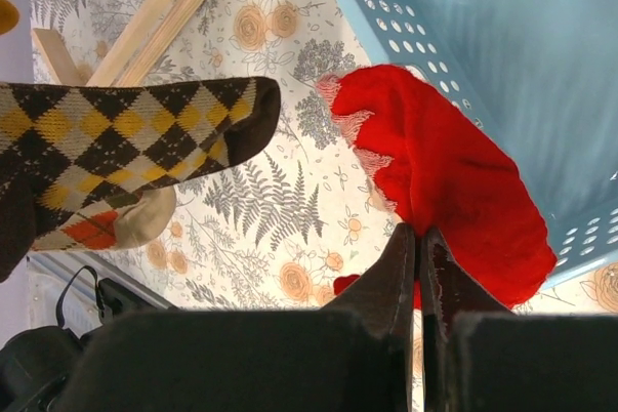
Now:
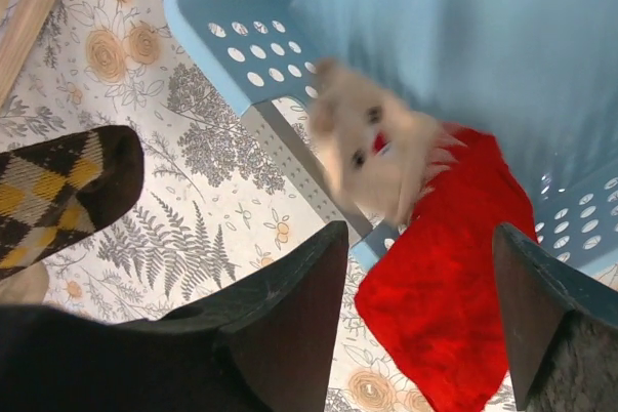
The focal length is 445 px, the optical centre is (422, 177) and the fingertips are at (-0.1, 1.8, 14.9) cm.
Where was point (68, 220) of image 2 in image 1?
[214, 151]
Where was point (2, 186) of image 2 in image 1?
[190, 106]
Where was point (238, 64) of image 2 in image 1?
[383, 31]
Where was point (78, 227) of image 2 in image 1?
[219, 159]
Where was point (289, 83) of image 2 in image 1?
[417, 55]
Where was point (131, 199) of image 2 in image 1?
[259, 145]
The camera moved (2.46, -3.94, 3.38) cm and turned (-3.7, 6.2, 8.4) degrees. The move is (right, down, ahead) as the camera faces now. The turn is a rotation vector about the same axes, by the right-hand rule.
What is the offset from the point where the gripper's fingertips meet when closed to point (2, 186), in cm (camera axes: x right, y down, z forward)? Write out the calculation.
In image 1: (190, 106)
Lens distortion: small
With the camera's turn undone = (190, 106) rotated by (3.7, -6.2, -8.4) degrees = (111, 112)
Disparity in x = 111 - 2 = 109 px
Pixels from centre = 111 - 422 = -311 px
Depth = (focal length * move right - pixels from centre * move ahead) / disparity = (445 * 2.46 - (-311) * 3.38) / 109 = (1094.7 - (-1051.18)) / 109 = 2145.88 / 109 = 19.7 cm
Right of the camera ≈ -18.9 cm
Down from the camera ≈ 0.4 cm
From the fingertips = (right, down, depth) - fingertips = (-18.9, 0.4, 19.7) - (-0.1, 1.8, 14.9) = (-18.8, -1.4, 4.8) cm
Is that point where the fingertips would close? no
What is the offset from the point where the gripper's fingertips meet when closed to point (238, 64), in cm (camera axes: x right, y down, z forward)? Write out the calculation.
In image 1: (383, 31)
Lens distortion: small
With the camera's turn undone = (383, 31) rotated by (3.7, -6.2, -8.4) degrees = (308, 7)
Disparity in x = 308 - 238 = 70 px
Pixels from centre = 308 - 422 = -114 px
Depth = (focal length * move right - pixels from centre * move ahead) / disparity = (445 * 2.46 - (-114) * 3.38) / 70 = (1094.7 - (-385.32)) / 70 = 1480.02 / 70 = 21.1 cm
Right of the camera = (x - centre x) * depth / focal length = (238 - 422) * 21.1 / 445 = -8.7 cm
Down from the camera = (y - centre y) * depth / focal length = (64 - 177) * 21.1 / 445 = -5.4 cm
From the fingertips = (right, down, depth) - fingertips = (-8.7, -5.4, 21.1) - (-0.1, 1.8, 14.9) = (-8.6, -7.2, 6.2) cm
Is that point where the fingertips would close? no
